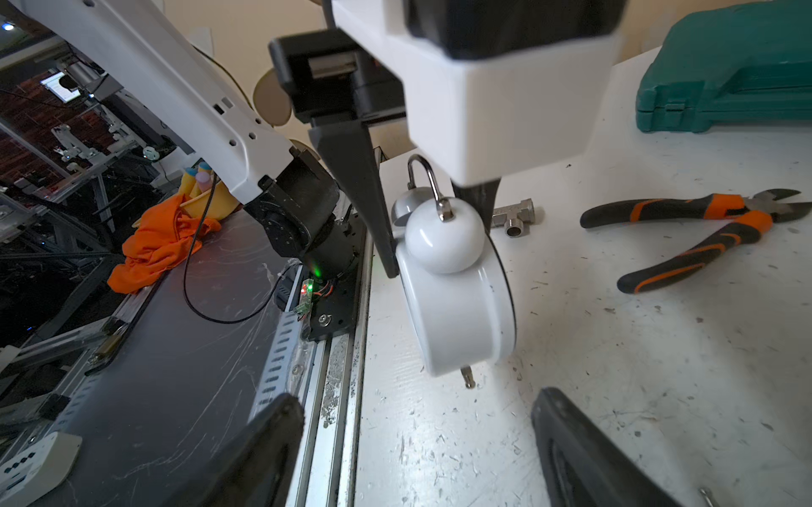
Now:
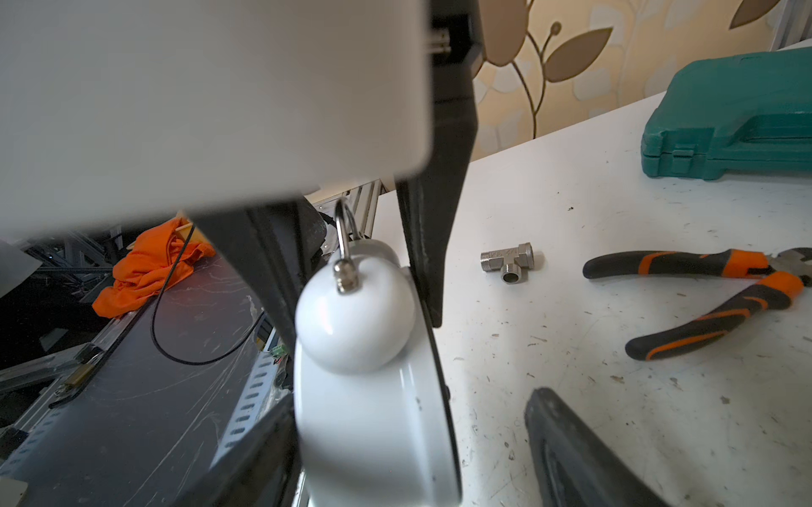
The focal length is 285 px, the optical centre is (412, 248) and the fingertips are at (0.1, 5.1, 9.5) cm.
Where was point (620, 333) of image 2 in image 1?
[613, 273]
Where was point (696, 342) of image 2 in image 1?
[677, 275]
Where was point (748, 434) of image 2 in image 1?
[717, 344]
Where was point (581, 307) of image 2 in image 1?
[578, 253]
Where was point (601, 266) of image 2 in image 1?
[596, 216]
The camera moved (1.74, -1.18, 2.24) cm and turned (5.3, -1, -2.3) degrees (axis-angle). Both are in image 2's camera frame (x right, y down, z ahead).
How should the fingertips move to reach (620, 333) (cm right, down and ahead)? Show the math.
Match in image 1: (613, 273)
Lens distortion: small, but non-square pixels can throw off triangulation
Depth by eye: about 22.2 cm
Right of the camera: about 16.2 cm
Down from the camera: about 6.3 cm
Offset = (right, down, depth) - fingertips = (16.2, 6.3, 22.2) - (0.1, 5.1, 9.5) = (16.1, 1.2, 12.7) cm
If I closed now, would that point be between the fingertips? no
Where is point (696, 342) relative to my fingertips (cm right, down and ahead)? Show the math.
Match in image 1: (677, 275)
Lens distortion: small, but non-square pixels can throw off triangulation
Depth by eye: about 18.9 cm
Right of the camera: about 18.9 cm
Down from the camera: about 5.9 cm
Offset = (right, down, depth) - fingertips = (18.9, 5.9, 18.9) - (0.1, 5.1, 9.5) = (18.8, 0.8, 9.4) cm
If I closed now, would that point be between the fingertips? no
